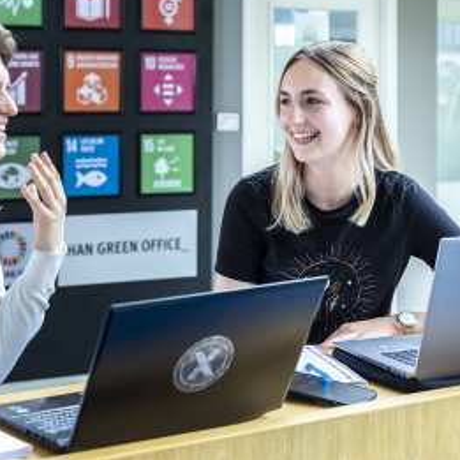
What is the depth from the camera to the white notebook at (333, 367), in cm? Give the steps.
Edges: (296, 362), (366, 381)
Physical size across the line of sight ≈ 12.0 cm
Apparent size = sqrt((366 - 296)^2 + (381 - 362)^2) = 73 px
Focal length ≈ 1220 px
Distance from the camera = focal length * physical size / apparent size = 1220 * 12.0 / 73 = 200.5 cm
